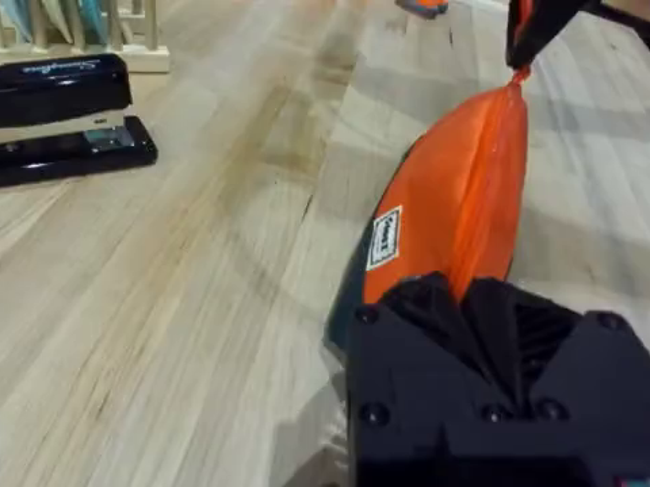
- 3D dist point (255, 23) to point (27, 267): 14 in
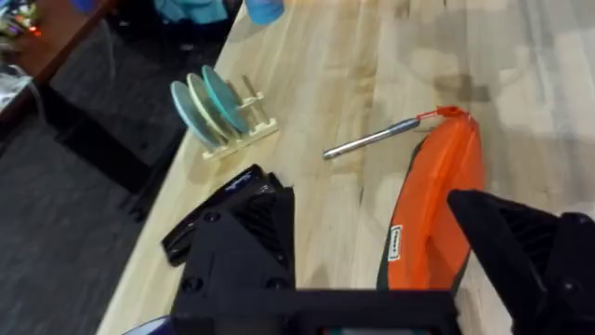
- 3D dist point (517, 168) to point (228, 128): 15 in
